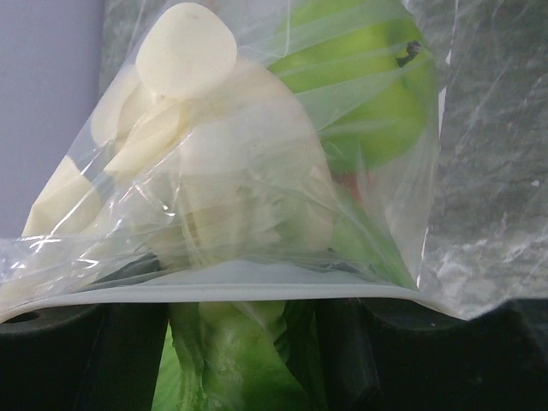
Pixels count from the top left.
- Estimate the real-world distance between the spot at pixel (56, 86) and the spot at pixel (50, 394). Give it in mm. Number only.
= 603
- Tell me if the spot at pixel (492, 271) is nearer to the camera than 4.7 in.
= no
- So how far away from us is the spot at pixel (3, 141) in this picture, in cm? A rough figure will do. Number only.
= 50
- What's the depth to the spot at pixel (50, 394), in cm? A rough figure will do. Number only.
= 6
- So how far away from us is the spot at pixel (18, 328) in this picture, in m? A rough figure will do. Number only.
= 0.06
